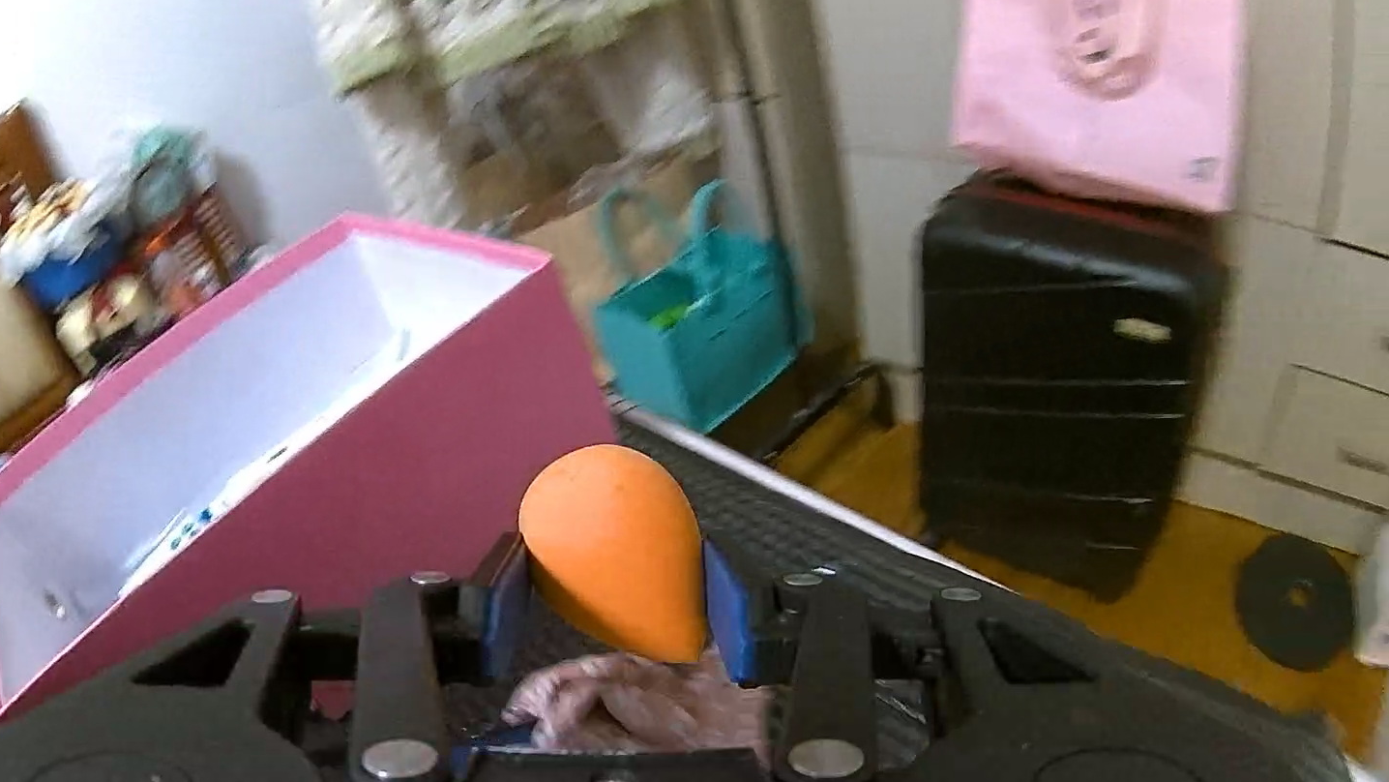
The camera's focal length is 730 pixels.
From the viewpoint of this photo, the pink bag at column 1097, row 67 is 0.54 metres away.
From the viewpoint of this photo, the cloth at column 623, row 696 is 0.17 metres away.
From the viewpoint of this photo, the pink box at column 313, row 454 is 0.23 metres away.
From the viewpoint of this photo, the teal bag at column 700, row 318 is 1.00 metres away.
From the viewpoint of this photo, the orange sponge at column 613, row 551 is 0.13 metres away.
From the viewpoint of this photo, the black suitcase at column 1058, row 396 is 0.68 metres away.
